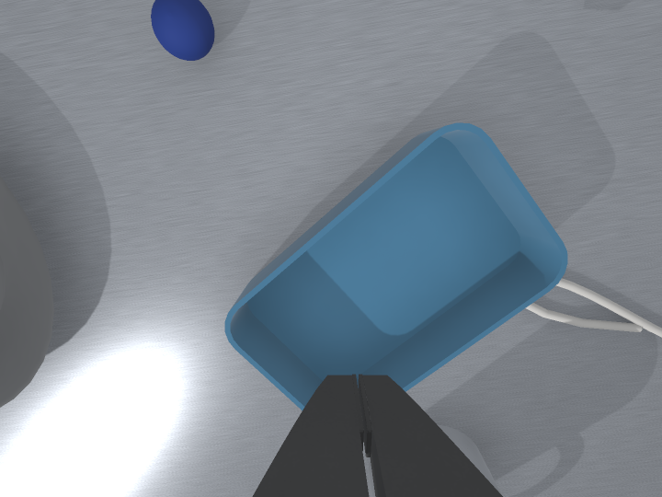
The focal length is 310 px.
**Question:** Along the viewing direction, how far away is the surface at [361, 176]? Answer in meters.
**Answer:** 0.187

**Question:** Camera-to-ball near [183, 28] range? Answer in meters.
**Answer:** 0.143

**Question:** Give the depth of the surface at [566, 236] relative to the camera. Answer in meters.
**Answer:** 0.198

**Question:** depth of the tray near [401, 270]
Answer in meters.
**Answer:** 0.200

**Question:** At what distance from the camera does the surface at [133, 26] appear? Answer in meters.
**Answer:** 0.166

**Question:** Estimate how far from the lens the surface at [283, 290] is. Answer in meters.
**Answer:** 0.204

